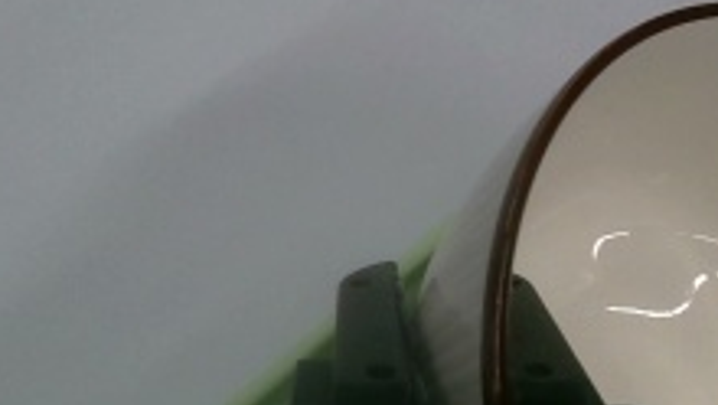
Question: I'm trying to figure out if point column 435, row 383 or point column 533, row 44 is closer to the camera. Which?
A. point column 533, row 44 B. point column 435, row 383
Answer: B. point column 435, row 383

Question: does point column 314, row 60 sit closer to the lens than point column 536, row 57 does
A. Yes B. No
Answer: A. Yes

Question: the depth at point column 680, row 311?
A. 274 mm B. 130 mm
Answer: B. 130 mm

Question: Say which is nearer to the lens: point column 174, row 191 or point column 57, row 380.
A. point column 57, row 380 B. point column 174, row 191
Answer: A. point column 57, row 380

